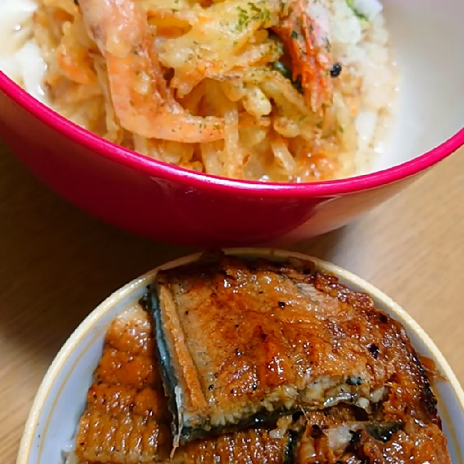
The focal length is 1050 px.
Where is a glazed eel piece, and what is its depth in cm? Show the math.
Position in the image: (275, 346)
Endpoints: (155, 328), (421, 366)
Apparent size = √((421 − 155)² + (366 − 328)²) = 269 px
Actual size ≈ 7.0 cm
Distance from the camera = focal length × actual size ÷ apparent size = 1050 × 7.0 ÷ 269 = 27.3 cm
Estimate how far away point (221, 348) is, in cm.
27.1
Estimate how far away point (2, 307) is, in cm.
30.4
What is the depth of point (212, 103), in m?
0.307
